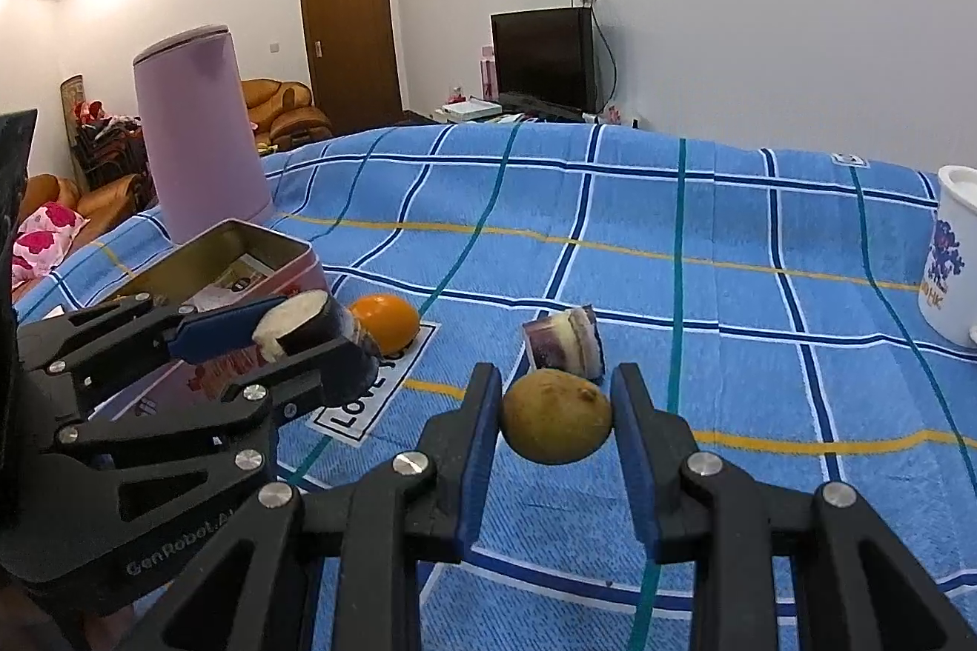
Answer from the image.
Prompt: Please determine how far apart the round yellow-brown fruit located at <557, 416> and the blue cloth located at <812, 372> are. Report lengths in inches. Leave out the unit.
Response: 6.7

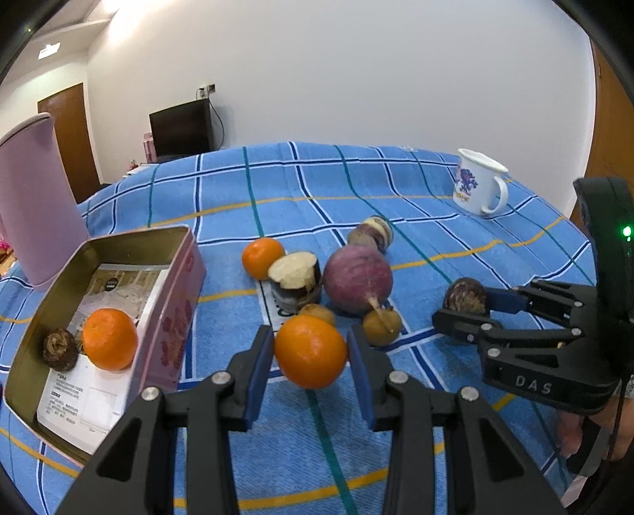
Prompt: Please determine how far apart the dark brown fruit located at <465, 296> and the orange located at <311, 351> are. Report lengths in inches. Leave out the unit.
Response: 4.7

